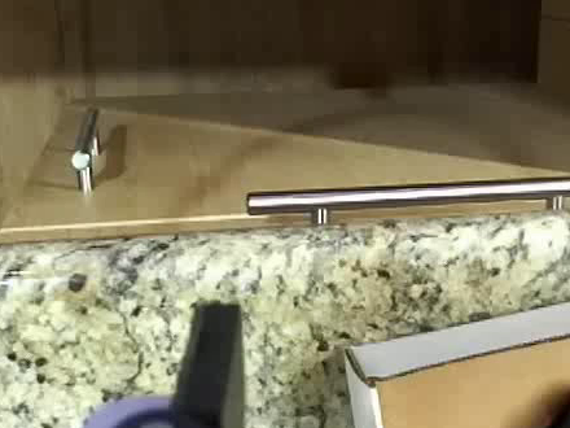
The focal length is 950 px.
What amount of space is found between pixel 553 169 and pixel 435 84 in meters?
0.584

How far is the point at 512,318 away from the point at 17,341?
0.207 metres

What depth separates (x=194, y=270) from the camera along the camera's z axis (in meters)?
0.394

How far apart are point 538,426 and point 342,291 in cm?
11.3

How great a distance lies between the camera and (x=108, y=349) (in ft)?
1.273

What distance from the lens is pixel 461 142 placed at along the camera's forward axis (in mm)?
792

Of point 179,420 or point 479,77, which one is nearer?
point 179,420

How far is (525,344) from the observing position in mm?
409

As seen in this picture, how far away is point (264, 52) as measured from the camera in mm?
1194

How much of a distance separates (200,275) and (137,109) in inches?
28.52

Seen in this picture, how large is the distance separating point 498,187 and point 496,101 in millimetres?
561

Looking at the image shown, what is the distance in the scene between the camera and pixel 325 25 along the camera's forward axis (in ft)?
3.929

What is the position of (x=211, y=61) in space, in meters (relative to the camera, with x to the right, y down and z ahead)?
(-0.089, -0.188, 1.188)

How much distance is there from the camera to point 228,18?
1180 mm

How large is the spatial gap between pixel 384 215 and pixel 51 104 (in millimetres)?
745

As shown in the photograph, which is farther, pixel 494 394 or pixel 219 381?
pixel 494 394

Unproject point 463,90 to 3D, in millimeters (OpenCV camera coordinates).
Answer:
(225, -156, 1193)

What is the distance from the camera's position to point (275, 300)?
1.310ft

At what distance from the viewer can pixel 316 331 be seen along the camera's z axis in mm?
404

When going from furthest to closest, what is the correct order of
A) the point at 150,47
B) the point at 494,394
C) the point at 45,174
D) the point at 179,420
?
the point at 150,47
the point at 45,174
the point at 494,394
the point at 179,420

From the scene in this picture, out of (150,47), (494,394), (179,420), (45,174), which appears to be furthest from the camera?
(150,47)

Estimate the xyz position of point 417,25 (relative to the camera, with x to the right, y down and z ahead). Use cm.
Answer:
(17.0, -24.0, 121.4)
